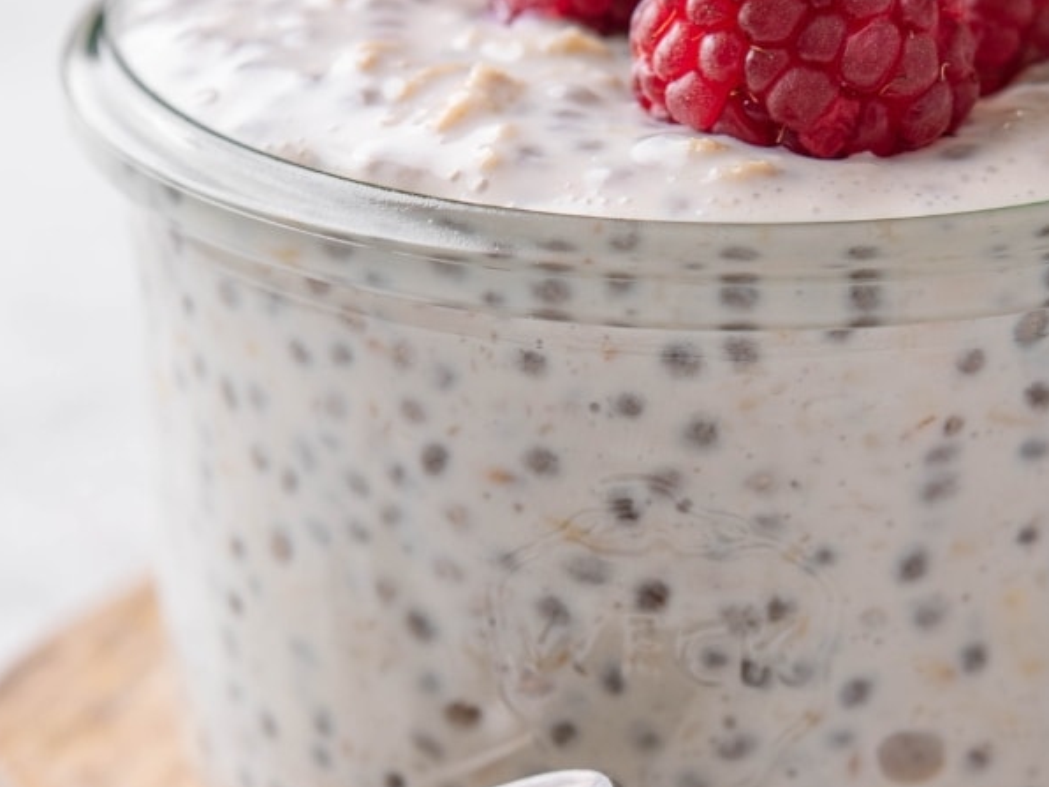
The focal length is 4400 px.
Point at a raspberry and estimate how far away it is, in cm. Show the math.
Location: (806, 39)
Endpoints: (630, 23), (970, 55)
Apparent size = √((970 − 630)² + (55 − 23)²) = 342 px
Real size ≈ 2.2 cm
Depth = focal length × real size / apparent size = 4400 × 2.2 / 342 = 28.3 cm
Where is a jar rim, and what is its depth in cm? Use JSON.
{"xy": [697, 249], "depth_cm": 27.4}
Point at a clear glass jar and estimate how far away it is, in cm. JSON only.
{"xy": [743, 529], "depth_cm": 28.3}
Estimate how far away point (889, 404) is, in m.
0.281
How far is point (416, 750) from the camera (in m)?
0.299
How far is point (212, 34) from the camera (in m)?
0.298
